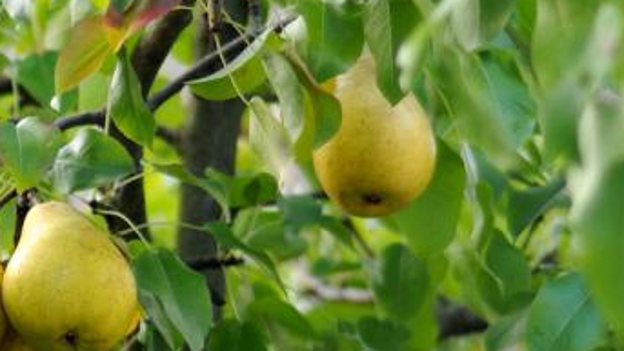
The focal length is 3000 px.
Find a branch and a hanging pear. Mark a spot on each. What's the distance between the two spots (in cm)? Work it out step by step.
Branch: pixel (182, 77), depth ~ 182.6 cm
Hanging pear: pixel (375, 148), depth ~ 178.7 cm
Difference across the image ~ 12.2 cm
Depth difference = 182.6 - 178.7 = 3.9 cm
Distance = sqrt(difference across the image**2 + depth difference**2) = sqrt(12.2**2 + 3.9**2) = 12.8 cm
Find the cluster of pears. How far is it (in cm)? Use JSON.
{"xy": [22, 315], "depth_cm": 172.1}
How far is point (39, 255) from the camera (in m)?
1.719
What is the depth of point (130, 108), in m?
1.773
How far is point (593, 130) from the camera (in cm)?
118.3
